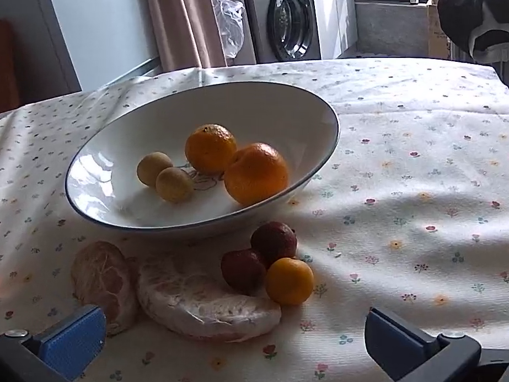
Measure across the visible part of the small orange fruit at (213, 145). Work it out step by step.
Actual span ≈ 3.6 cm
Edges: (193, 166), (228, 131)
Span in pixels = √((228 - 193)² + (166 - 131)²) = 49 px
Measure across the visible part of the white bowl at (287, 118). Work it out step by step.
Actual span ≈ 19.5 cm
Edges: (66, 195), (338, 127)
Span in pixels = √((338 - 66)² + (195 - 127)²) = 280 px
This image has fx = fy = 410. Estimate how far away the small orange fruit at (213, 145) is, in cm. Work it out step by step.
Depth = focal length × actual span / span in pixels = 410 × 3.6 / 49 = 30.1 cm
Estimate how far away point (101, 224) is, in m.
0.235
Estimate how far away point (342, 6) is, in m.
2.300
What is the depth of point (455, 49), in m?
1.010
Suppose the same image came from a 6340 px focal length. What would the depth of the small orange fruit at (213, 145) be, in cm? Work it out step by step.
Depth = focal length × actual span / span in pixels = 6340 × 3.6 / 49 = 465.8 cm
